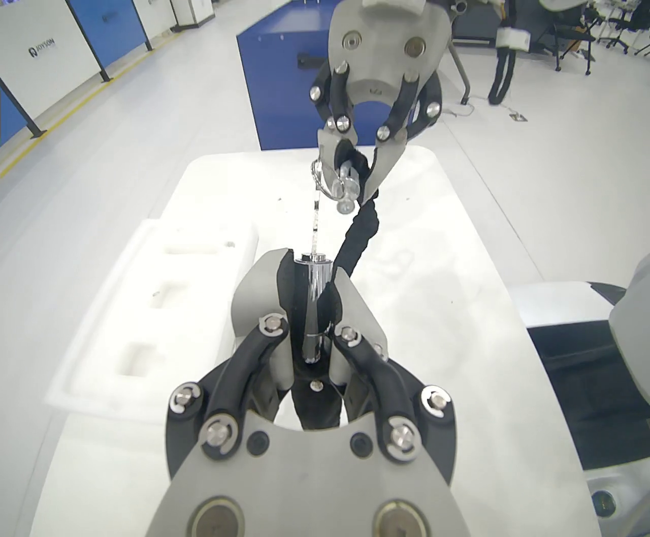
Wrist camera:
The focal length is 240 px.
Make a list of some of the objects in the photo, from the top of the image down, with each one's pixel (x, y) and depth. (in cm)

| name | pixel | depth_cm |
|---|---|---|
| blue cabinet | [285, 117] | 60.5 |
| white foam tray | [160, 320] | 31.7 |

